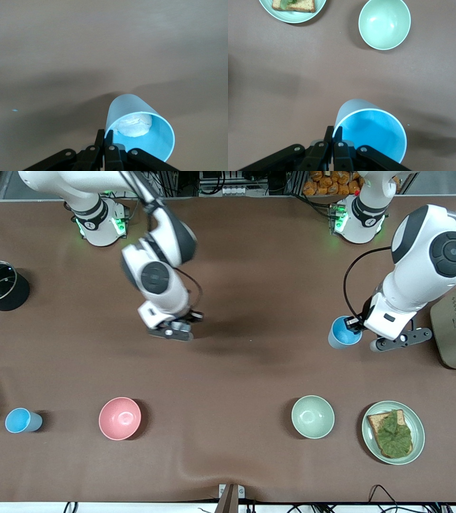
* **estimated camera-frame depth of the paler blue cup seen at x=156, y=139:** 16.1 centimetres
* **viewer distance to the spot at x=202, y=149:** 29.9 centimetres
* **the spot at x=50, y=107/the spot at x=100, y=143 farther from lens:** the spot at x=50, y=107
